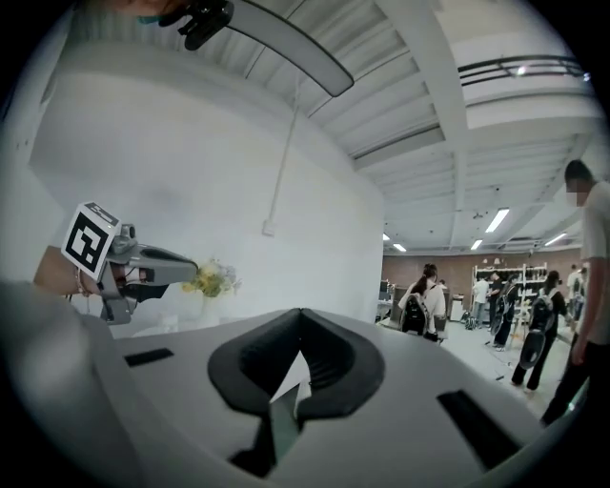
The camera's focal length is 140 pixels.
**Question:** depth from camera for the spot at pixel (351, 131)
Measure in m.
**Answer:** 1.36 metres

**Question:** Camera distance of the spot at pixel (320, 268)? Measure in m.
**Answer:** 1.26 metres

**Question:** What depth would a depth sensor at the camera report for the spot at pixel (218, 160)? Measure in m.
**Answer:** 0.74 metres

**Question:** How far into the scene is the spot at pixel (371, 261), counting from the camera? Measure in m.
**Answer:** 1.94 metres

**Question:** Estimate the distance that separates the spot at pixel (284, 307) and the spot at pixel (320, 268). Measure in m.
**Answer:** 0.46 metres

**Question:** From where this photo was taken, how far away is the spot at pixel (210, 226)? Measure in m.
**Answer:** 0.72 metres

**Question:** Where along the depth axis is the spot at pixel (336, 142), counting from the camera? Measure in m.
**Answer:** 1.57 metres

**Question:** dist the spot at pixel (210, 226) to the spot at pixel (336, 142)? Measure in m.
**Answer:** 1.69 metres

